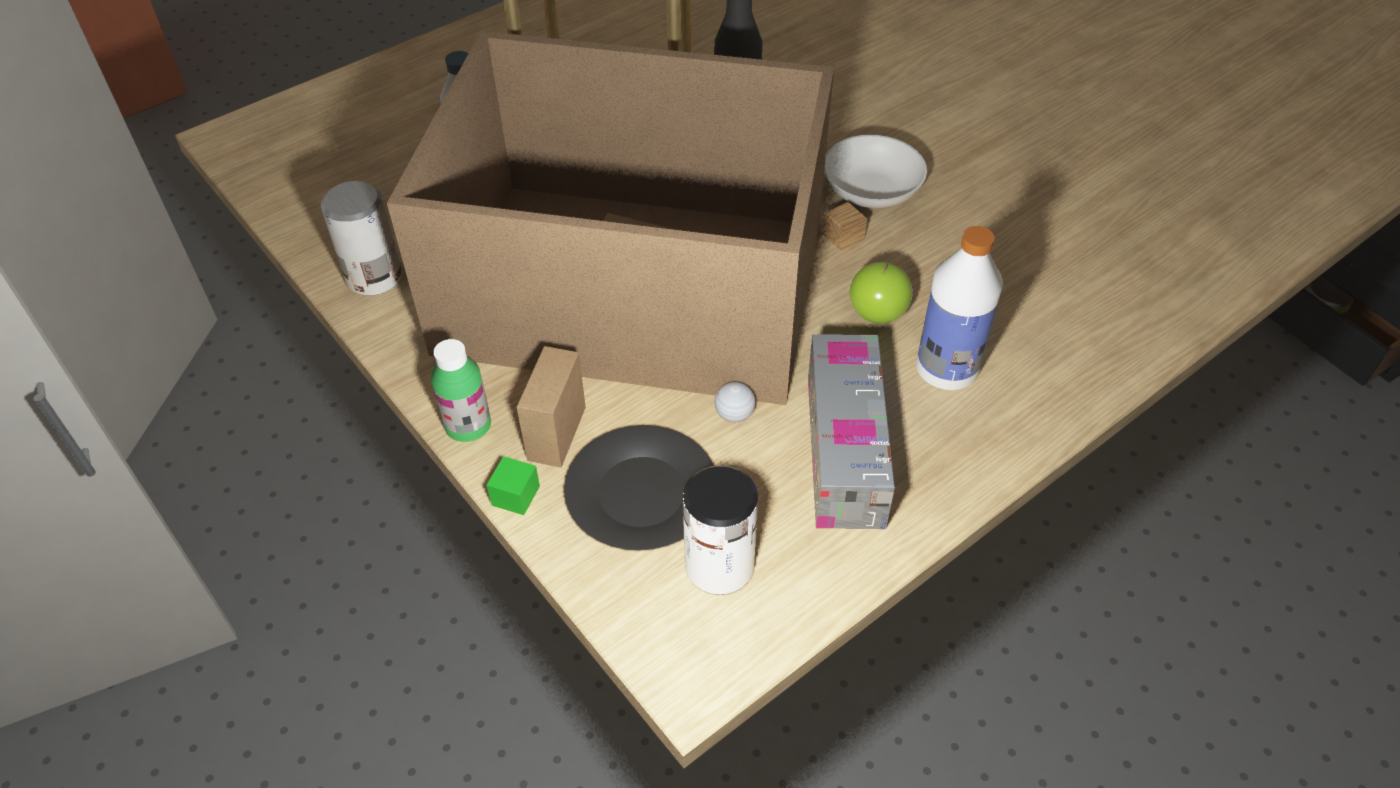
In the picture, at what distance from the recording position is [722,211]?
142.5 centimetres

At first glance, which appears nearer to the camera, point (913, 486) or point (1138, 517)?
point (913, 486)

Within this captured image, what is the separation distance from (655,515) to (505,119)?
542 millimetres

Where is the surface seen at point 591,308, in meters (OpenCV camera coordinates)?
(-0.110, -0.087, 1.173)

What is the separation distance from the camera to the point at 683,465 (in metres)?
1.172

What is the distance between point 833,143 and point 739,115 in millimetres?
247

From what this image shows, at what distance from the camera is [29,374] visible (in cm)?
129.7

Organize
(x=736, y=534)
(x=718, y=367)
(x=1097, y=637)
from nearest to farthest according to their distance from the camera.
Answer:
(x=736, y=534)
(x=718, y=367)
(x=1097, y=637)

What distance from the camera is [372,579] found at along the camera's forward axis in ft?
6.130

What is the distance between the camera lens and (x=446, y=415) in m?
1.175

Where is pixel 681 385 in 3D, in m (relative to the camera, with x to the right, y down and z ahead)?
(-0.020, -0.009, 1.240)

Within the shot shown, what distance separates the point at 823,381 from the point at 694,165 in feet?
1.194

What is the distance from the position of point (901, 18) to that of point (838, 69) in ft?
0.542

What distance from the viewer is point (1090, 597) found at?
6.039 feet

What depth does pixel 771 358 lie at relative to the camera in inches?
46.49

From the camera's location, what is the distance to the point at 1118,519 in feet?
6.352

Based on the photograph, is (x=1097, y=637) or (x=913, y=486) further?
(x=1097, y=637)
